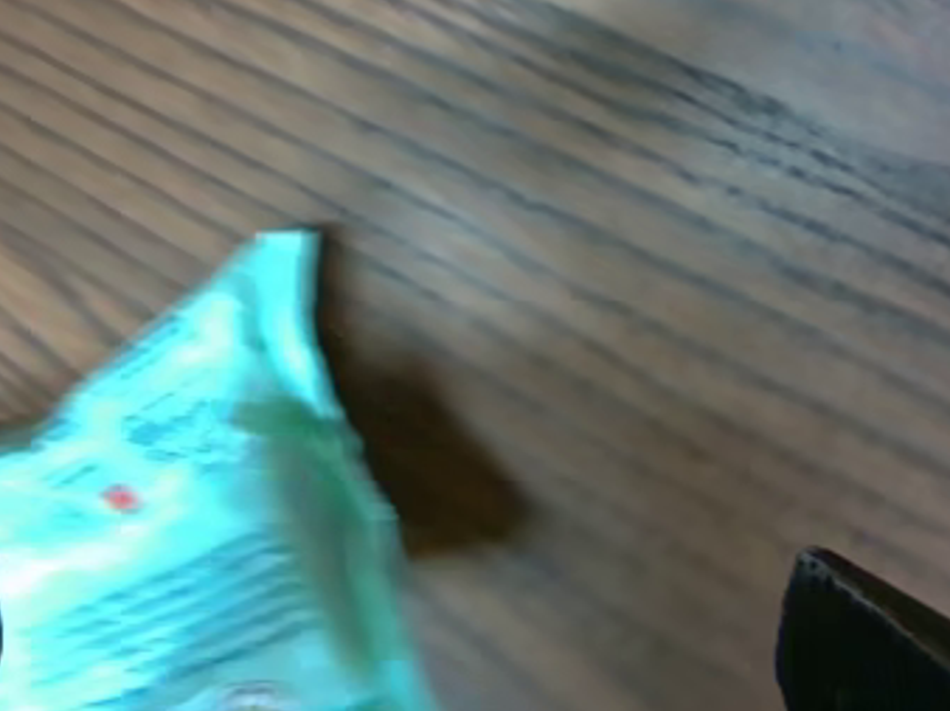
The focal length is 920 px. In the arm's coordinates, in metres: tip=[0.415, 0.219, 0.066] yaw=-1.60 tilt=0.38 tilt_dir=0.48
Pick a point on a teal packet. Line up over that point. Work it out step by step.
Teal packet: at (175, 515)
Where the gripper would land: (458, 422)
Offset right in the image ~ -0.043 m
Offset up in the image ~ -0.012 m
Image right, in the arm's axes = (cos(yaw), sin(yaw)) = (cos(-1.60), sin(-1.60)) = (-0.029, -1.000)
Image up, in the arm's axes = (-sin(yaw), cos(yaw)) = (1.000, -0.029)
Move = offset right * image right + offset up * image up = -0.043 * (-0.029, -1.000) + (-0.012) * (1.000, -0.029) = (-0.011, 0.043) m
Target = tip + move = (0.415, 0.219) + (-0.011, 0.043) = (0.404, 0.262) m
Distance to move = sqrt((-0.011)**2 + 0.043**2) = 0.044 m
Lined up already (within 0.02 m)? 0.044 >= 0.02, so no
